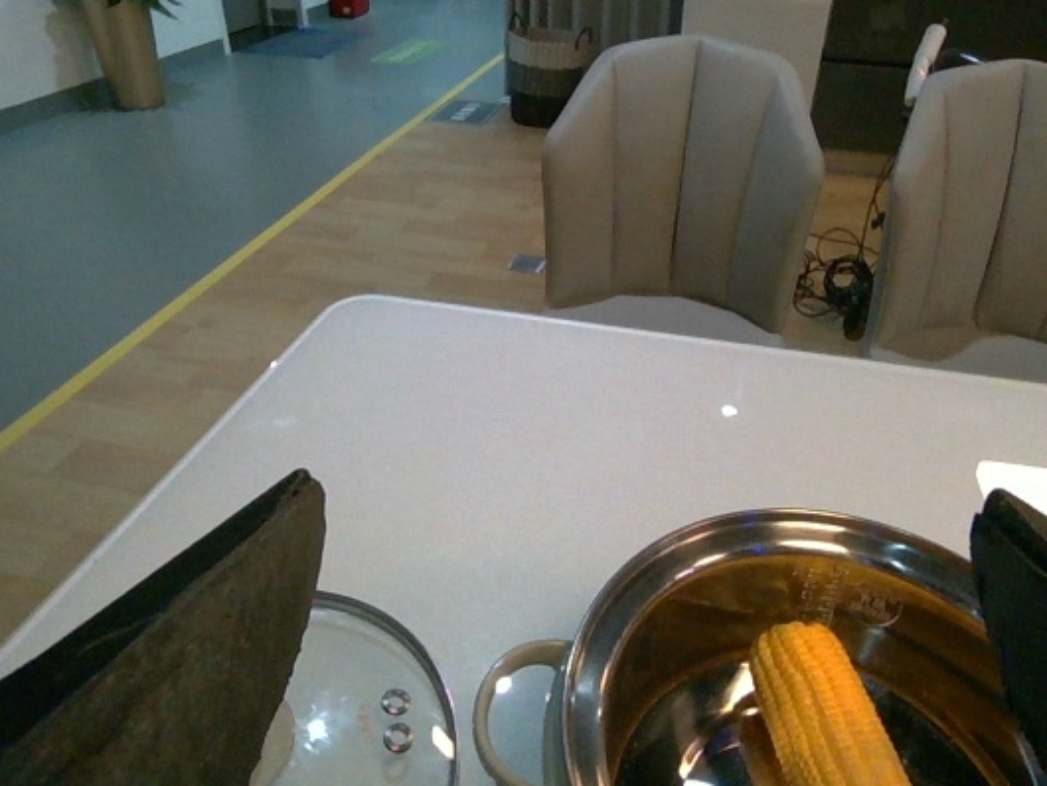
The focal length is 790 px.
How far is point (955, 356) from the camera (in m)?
1.34
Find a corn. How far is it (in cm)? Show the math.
Pixel: (832, 743)
Edges: (774, 744), (871, 700)
Apparent size = sqrt((871 - 774)^2 + (744 - 700)^2) = 107 px
Physical size ≈ 5.0 cm
Depth = focal length * physical size / apparent size = 790 * 5.0 / 107 = 36.9 cm
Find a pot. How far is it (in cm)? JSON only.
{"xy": [650, 717], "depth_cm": 38.3}
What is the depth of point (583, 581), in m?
0.54
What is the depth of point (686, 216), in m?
1.44
